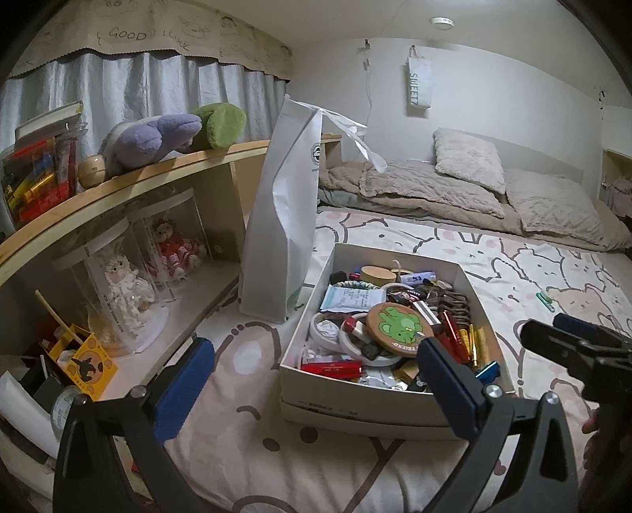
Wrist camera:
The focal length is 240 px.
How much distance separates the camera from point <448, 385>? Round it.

Its depth is about 8 centimetres.

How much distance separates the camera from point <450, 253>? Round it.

Its depth is about 67 centimetres.

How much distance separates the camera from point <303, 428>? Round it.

Its depth is about 26 centimetres.

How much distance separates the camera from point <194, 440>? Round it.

Its depth is about 23 centimetres.

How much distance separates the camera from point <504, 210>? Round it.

Its depth is about 83 centimetres.

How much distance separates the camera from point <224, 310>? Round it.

Its depth is about 44 centimetres.

